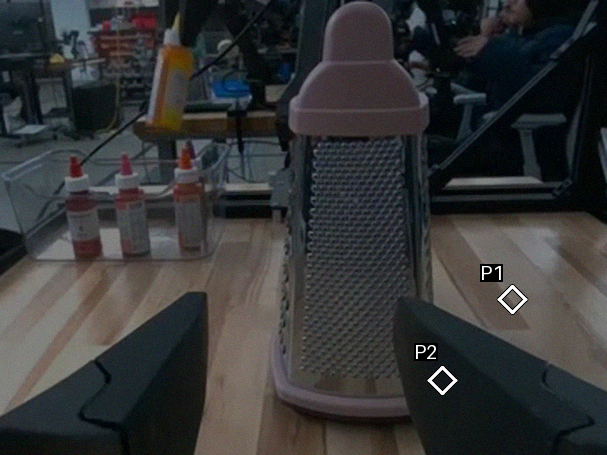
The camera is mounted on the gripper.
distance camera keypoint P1 20.7 in
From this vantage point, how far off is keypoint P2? 3.4 in
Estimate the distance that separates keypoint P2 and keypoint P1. 18.6 in
